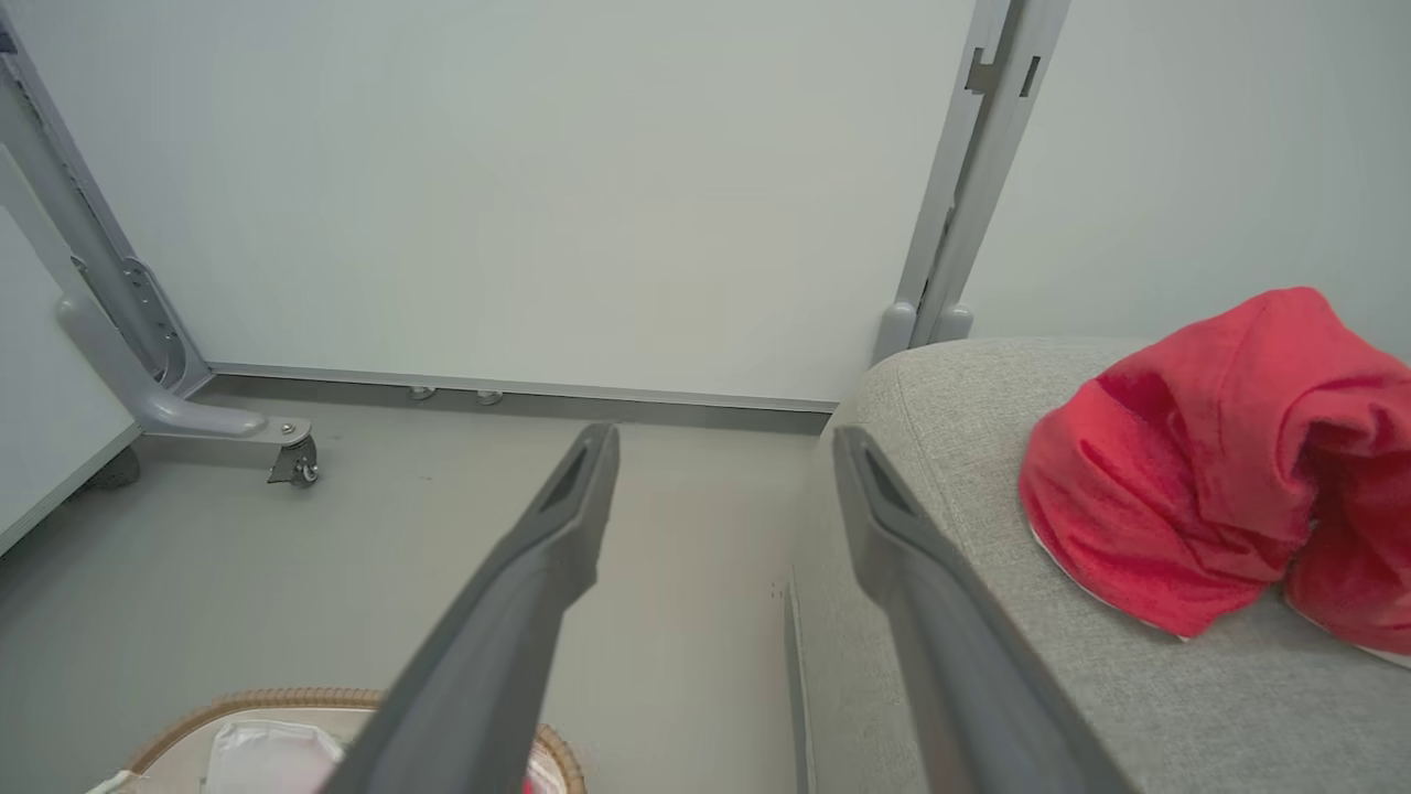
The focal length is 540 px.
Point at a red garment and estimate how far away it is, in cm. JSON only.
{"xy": [1237, 433], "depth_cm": 16.3}
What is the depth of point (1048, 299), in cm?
60.2
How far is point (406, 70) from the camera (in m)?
0.48
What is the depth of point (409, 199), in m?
0.56
